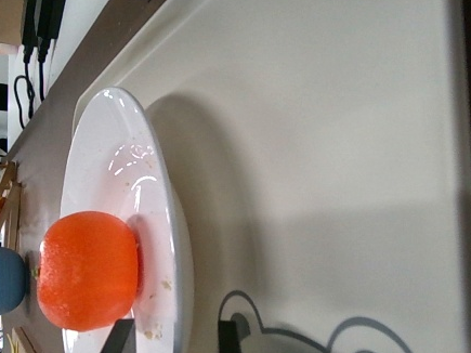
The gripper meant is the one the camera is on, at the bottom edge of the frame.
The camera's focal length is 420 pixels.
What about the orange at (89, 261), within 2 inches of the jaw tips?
no
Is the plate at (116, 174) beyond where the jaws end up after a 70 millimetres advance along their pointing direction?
yes
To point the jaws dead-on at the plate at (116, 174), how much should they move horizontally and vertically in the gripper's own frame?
left: 49 millimetres / up: 57 millimetres
